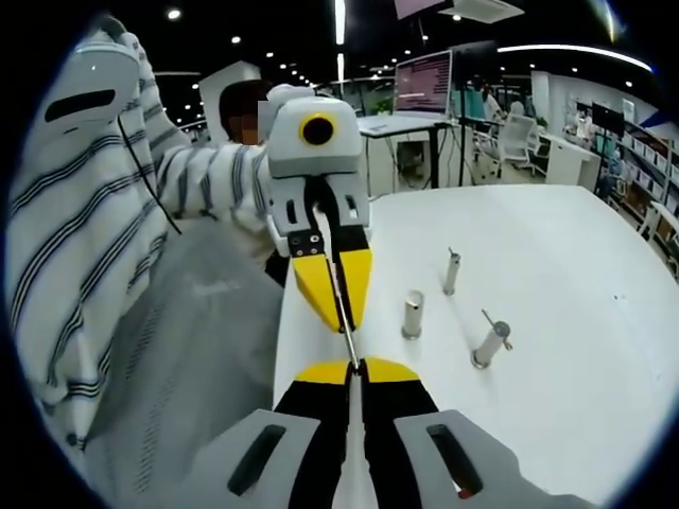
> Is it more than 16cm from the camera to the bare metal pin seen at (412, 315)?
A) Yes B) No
A)
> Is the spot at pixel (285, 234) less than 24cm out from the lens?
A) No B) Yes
B)
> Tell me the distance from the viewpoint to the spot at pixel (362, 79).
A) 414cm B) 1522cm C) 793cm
A)
